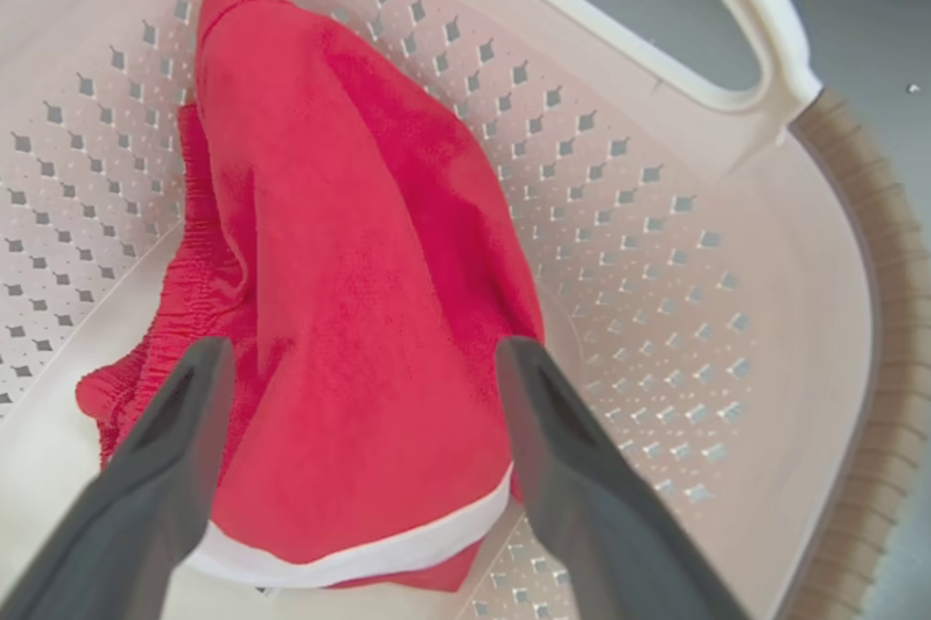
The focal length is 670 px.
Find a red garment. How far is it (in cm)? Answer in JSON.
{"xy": [347, 265], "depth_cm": 18.3}
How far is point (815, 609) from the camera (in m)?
0.125
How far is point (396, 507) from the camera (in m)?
0.193
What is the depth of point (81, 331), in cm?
30.8
